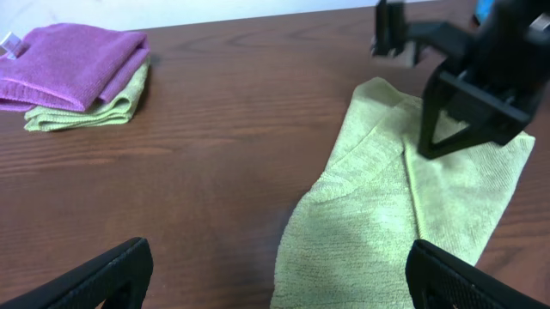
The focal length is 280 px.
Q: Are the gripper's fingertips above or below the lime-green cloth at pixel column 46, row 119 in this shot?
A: below
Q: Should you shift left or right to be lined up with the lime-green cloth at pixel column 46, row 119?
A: left
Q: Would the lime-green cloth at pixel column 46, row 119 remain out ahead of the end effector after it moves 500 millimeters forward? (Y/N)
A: N
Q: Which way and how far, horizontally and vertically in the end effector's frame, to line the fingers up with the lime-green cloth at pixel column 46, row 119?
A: left 261 millimeters, down 29 millimeters
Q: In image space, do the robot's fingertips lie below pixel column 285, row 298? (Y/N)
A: N
